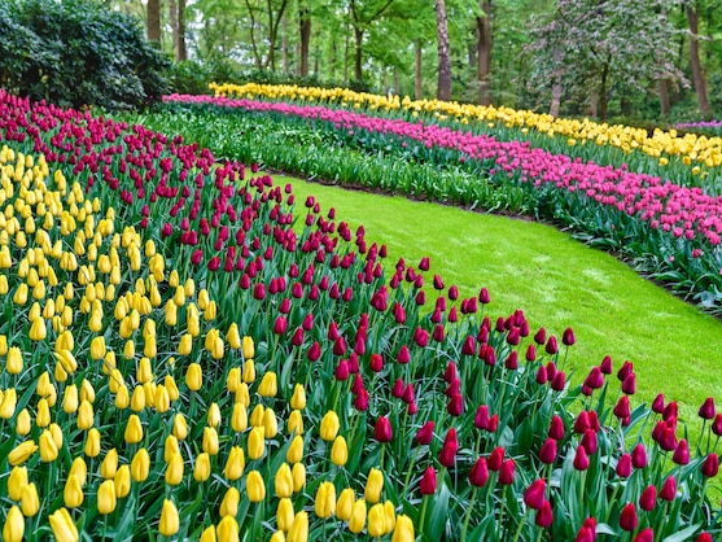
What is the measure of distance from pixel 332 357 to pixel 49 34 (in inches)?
404

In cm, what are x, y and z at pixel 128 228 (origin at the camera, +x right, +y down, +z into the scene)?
(-125, -23, 381)

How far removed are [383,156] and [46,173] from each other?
6646 millimetres

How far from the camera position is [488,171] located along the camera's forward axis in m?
9.78

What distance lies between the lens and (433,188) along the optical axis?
8.97 meters

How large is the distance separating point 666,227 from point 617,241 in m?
0.75

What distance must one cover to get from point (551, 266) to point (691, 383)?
95.0 inches

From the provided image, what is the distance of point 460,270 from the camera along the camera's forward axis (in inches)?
250

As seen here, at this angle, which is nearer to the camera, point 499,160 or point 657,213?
point 657,213

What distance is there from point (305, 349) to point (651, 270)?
4615 mm

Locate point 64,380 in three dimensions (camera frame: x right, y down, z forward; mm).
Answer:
(-1014, 374, 2410)

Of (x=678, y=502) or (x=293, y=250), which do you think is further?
(x=293, y=250)

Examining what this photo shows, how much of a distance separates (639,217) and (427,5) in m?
18.9

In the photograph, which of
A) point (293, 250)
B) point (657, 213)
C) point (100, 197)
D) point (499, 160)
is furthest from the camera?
point (499, 160)

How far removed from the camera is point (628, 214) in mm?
7287

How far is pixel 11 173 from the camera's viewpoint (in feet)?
15.4

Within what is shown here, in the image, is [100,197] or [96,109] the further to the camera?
[96,109]

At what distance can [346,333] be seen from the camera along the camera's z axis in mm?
3623

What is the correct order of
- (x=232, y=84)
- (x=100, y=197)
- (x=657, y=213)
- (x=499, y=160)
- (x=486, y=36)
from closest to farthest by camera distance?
(x=100, y=197) → (x=657, y=213) → (x=499, y=160) → (x=232, y=84) → (x=486, y=36)

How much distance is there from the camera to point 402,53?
26964 mm

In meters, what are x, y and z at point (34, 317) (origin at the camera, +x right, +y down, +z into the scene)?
(-1.20, 0.17, 2.60)

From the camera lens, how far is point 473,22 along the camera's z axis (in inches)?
1221

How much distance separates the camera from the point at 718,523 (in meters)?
2.45
